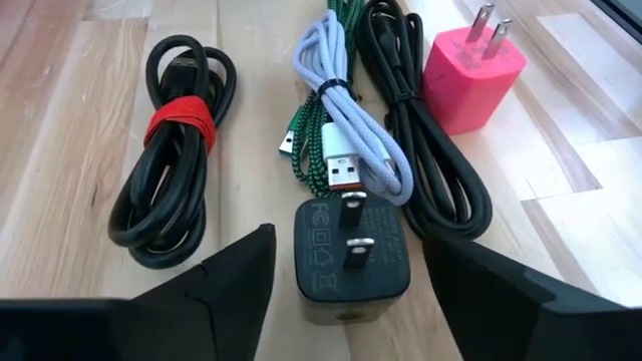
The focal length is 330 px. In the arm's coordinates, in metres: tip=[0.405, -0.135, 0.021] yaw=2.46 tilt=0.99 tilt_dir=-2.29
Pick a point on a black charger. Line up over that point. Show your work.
Black charger: at (350, 254)
Spot straight below the gripper: (353, 240)
Offset right in the picture ≈ -0.005 m
Offset up in the picture ≈ -0.017 m
Picture right, in the arm's axes = (cos(yaw), sin(yaw)) = (cos(2.46), sin(2.46)) = (-0.777, 0.630)
Picture up, in the arm's axes = (-sin(yaw), cos(yaw)) = (-0.630, -0.777)
Move = offset right × picture right + offset up × picture up = -0.005 × (-0.777, 0.630) + (-0.017) × (-0.630, -0.777) = (0.015, 0.010) m
Target = tip + move = (0.405, -0.135) + (0.015, 0.010) = (0.420, -0.125) m
Distance to move = √(0.015² + 0.010²) = 0.018 m
Already lined up (within 0.02 m)? 0.018 < 0.02, so yes
